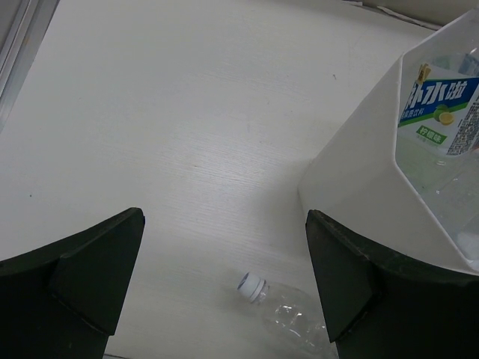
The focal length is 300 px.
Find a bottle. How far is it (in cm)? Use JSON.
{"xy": [292, 315], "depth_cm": 44.4}
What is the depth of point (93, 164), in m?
0.46
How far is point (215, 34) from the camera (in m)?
0.53
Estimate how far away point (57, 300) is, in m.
0.08
